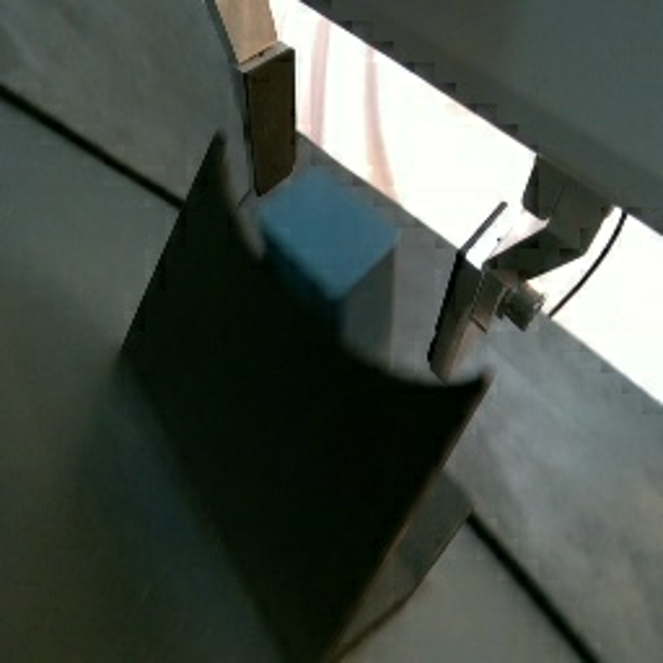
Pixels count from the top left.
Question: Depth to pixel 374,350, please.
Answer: roughly 13.7 centimetres

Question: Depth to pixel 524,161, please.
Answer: roughly 57.3 centimetres

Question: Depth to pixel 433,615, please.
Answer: roughly 17.0 centimetres

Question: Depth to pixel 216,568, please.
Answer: roughly 11.3 centimetres

